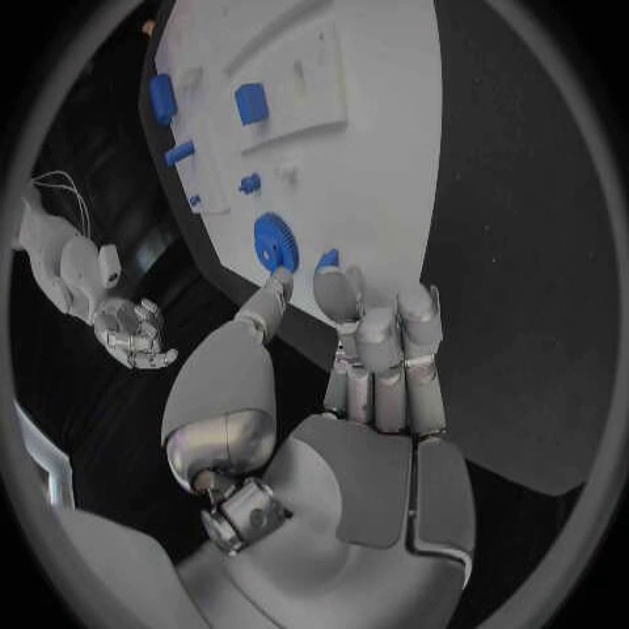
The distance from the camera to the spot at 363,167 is 9.5 cm.
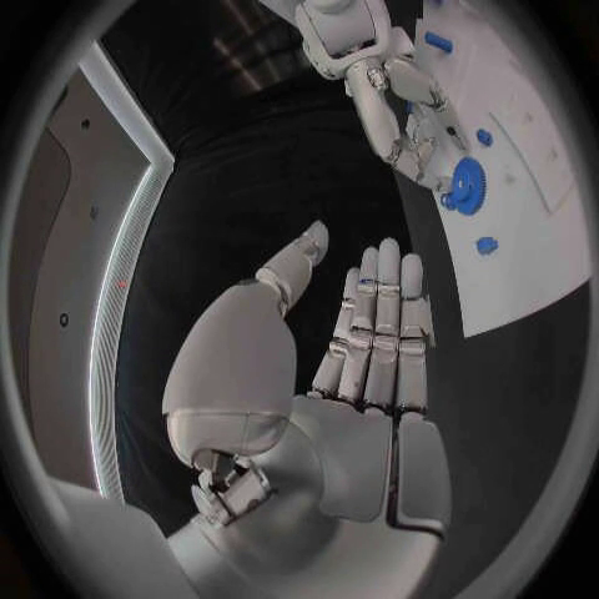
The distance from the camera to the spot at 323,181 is 79.2 cm.
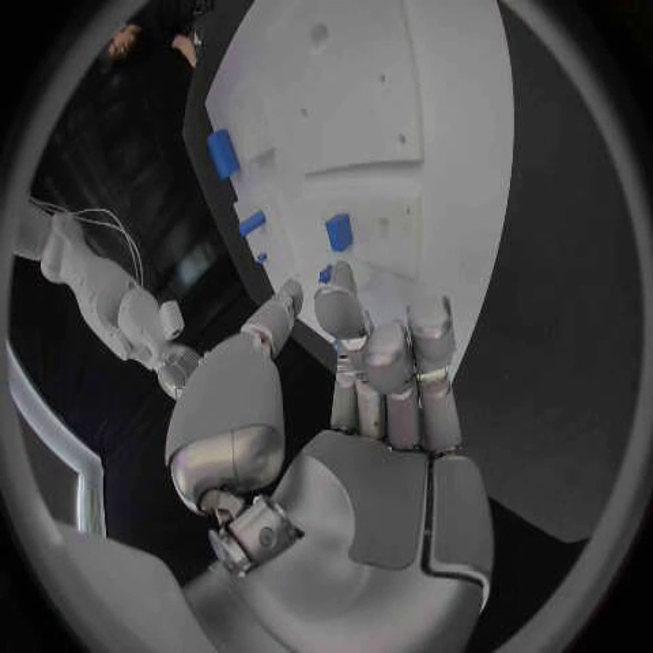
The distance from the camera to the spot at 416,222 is 10.5 cm.
